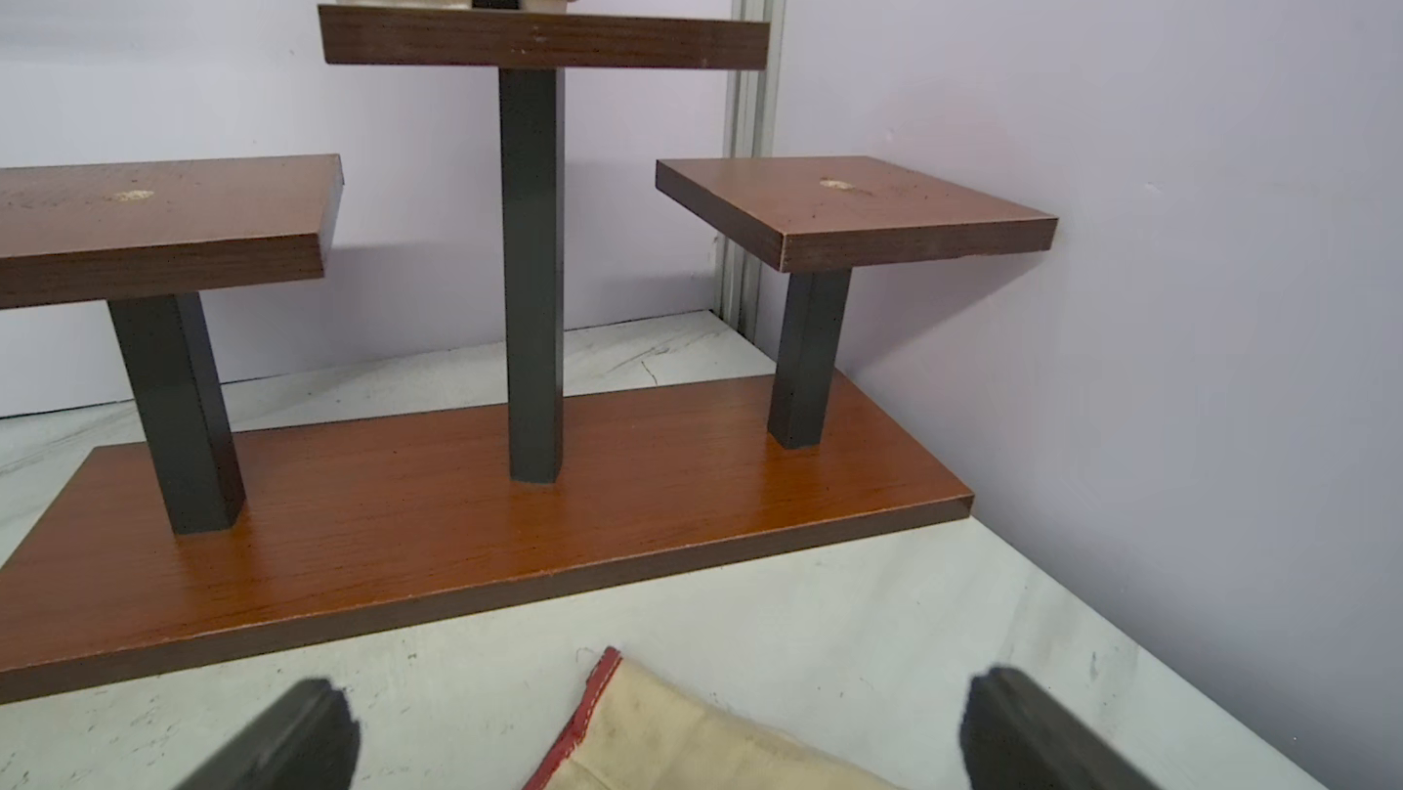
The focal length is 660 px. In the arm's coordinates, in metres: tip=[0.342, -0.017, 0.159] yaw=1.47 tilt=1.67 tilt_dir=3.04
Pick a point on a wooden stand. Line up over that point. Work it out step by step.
Wooden stand: at (436, 530)
Where the gripper would land: below the picture
Gap right in the picture ≈ -0.105 m
Gap up in the picture ≈ 0.199 m
Picture right, in the arm's axes = (cos(yaw), sin(yaw)) = (cos(1.47), sin(1.47)) = (0.101, 0.995)
Picture up, in the arm's axes = (-sin(yaw), cos(yaw)) = (-0.995, 0.101)
Move = gap right × picture right + gap up × picture up = -0.105 × (0.101, 0.995) + 0.199 × (-0.995, 0.101) = (-0.209, -0.084) m
Target = tip + move = (0.342, -0.017) + (-0.209, -0.084) = (0.133, -0.101) m
Distance to move = √((-0.209)² + (-0.084)²) = 0.225 m
Lined up already (within 0.02 m)? 0.225 ≥ 0.02, so no
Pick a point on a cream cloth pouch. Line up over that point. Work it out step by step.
Cream cloth pouch: at (701, 784)
Where the gripper would land: below the picture
Gap right in the picture ≈ 0.019 m
Gap up in the picture ≈ 0.088 m
Picture right, in the arm's axes = (cos(yaw), sin(yaw)) = (cos(1.47), sin(1.47)) = (0.101, 0.995)
Picture up, in the arm's axes = (-sin(yaw), cos(yaw)) = (-0.995, 0.101)
Move = gap right × picture right + gap up × picture up = 0.019 × (0.101, 0.995) + 0.088 × (-0.995, 0.101) = (-0.086, 0.028) m
Target = tip + move = (0.342, -0.017) + (-0.086, 0.028) = (0.256, 0.011) m
Distance to move = √((-0.086)² + 0.028²) = 0.090 m
Lined up already (within 0.02 m)? 0.090 ≥ 0.02, so no
